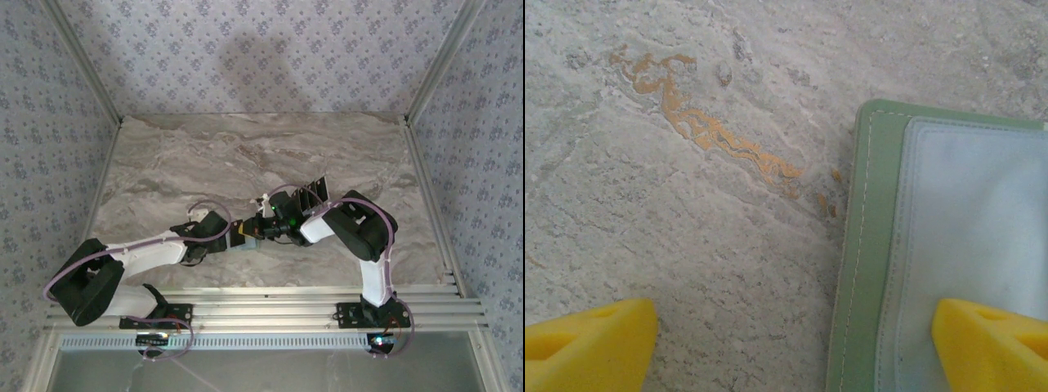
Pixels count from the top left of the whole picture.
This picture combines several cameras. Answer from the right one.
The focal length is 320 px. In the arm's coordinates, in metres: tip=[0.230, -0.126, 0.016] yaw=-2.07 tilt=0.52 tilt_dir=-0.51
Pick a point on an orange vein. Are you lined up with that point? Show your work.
Orange vein: at (704, 130)
Spot straight below the gripper: (794, 312)
Gap right in the image: about -0.028 m
Gap up in the image: about 0.056 m
Image right, in the arm's axes = (cos(yaw), sin(yaw)) = (cos(-2.07), sin(-2.07)) = (-0.479, -0.878)
Image up, in the arm's axes = (-sin(yaw), cos(yaw)) = (0.878, -0.479)
Move = gap right * image right + gap up * image up = -0.028 * (-0.479, -0.878) + 0.056 * (0.878, -0.479) = (0.063, -0.002) m
Goal = tip + move = (0.230, -0.126) + (0.063, -0.002) = (0.293, -0.128) m
Length of the move = sqrt(0.063^2 + (-0.002)^2) = 0.063 m
Lined up (within 0.02 m)? 0.063 >= 0.02, so no
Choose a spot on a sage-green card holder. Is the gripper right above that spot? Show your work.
Sage-green card holder: at (865, 246)
Spot straight below the gripper: (794, 312)
Gap right in the image: about 0.021 m
Gap up in the image: about 0.020 m
Image right, in the arm's axes = (cos(yaw), sin(yaw)) = (cos(-2.07), sin(-2.07)) = (-0.479, -0.878)
Image up, in the arm's axes = (-sin(yaw), cos(yaw)) = (0.878, -0.479)
Move = gap right * image right + gap up * image up = 0.021 * (-0.479, -0.878) + 0.020 * (0.878, -0.479) = (0.008, -0.028) m
Goal = tip + move = (0.230, -0.126) + (0.008, -0.028) = (0.238, -0.154) m
Length of the move = sqrt(0.008^2 + (-0.028)^2) = 0.029 m
Lined up (within 0.02 m)? 0.029 >= 0.02, so no
